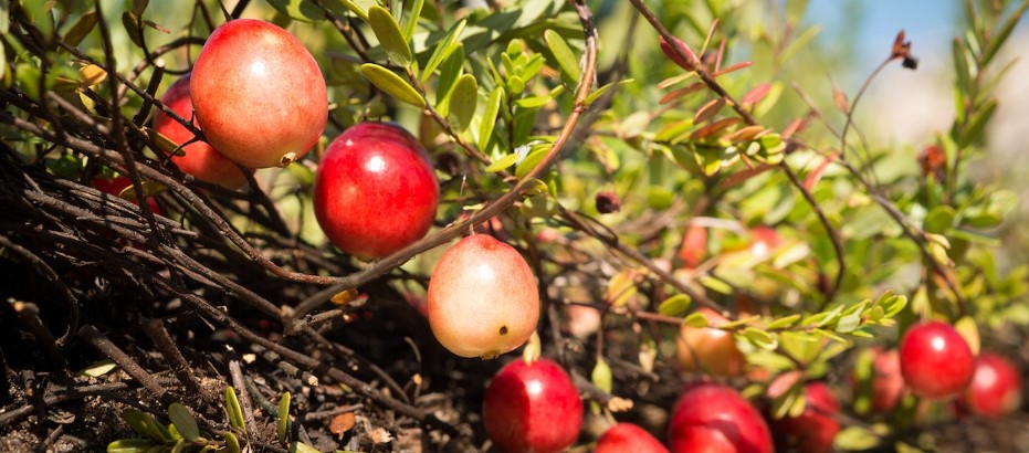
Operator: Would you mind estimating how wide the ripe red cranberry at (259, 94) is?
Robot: 1.4 cm
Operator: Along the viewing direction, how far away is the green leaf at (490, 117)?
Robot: 13.0 cm
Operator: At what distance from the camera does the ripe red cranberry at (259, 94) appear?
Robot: 11.7 cm
